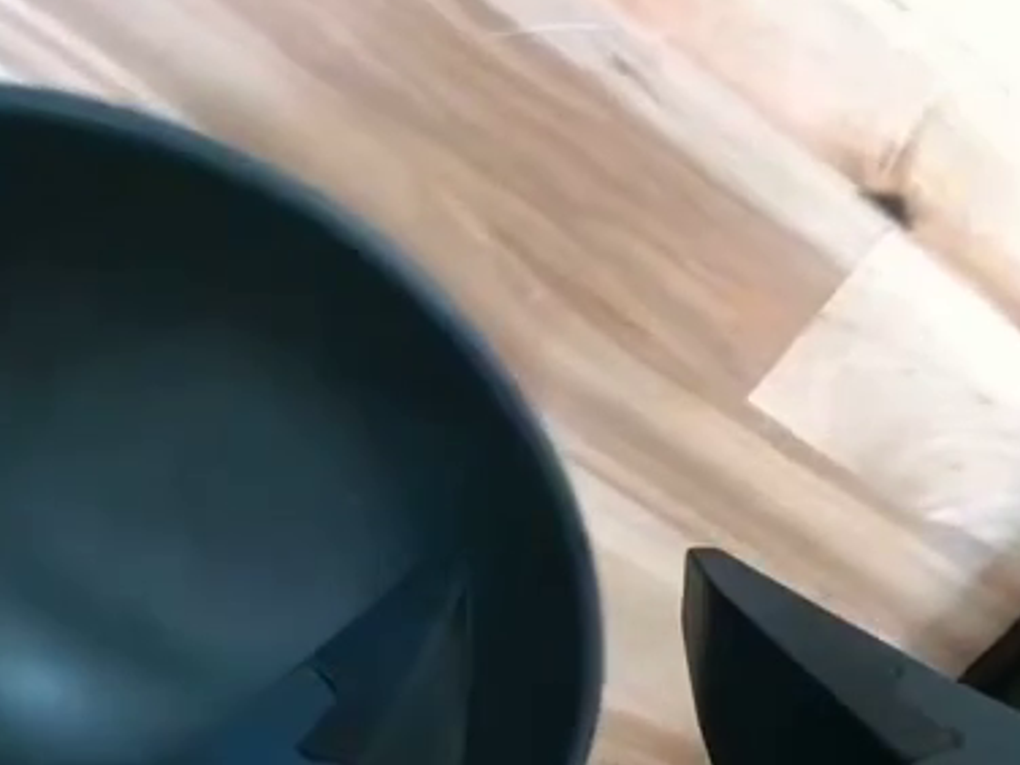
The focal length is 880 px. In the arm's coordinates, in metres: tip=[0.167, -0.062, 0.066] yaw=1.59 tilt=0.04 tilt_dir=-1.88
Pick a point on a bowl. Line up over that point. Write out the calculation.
Bowl: pixel (28, 489)
Going straight down, the gripper lands at: (582, 513)
Error right in the image ≈ -0.102 m
Error up in the image ≈ -0.011 m (as if seen from straight overhead; perspective puts the point's pixel above the landing spot)
Image right, in the arm's axes = (cos(yaw), sin(yaw)) = (cos(1.59), sin(1.59)) = (-0.019, 1.000)
Image up, in the arm's axes = (-sin(yaw), cos(yaw)) = (-1.000, -0.019)
Move = error right × image right + error up × image up = -0.102 × (-0.019, 1.000) + (-0.011) × (-1.000, -0.019) = (0.013, -0.102) m
Goal = tip + move = (0.167, -0.062) + (0.013, -0.102) = (0.180, -0.164) m
Distance to move = √(0.013² + (-0.102)²) = 0.103 m
Lined up already (within 0.02 m)? 0.103 ≥ 0.02, so no
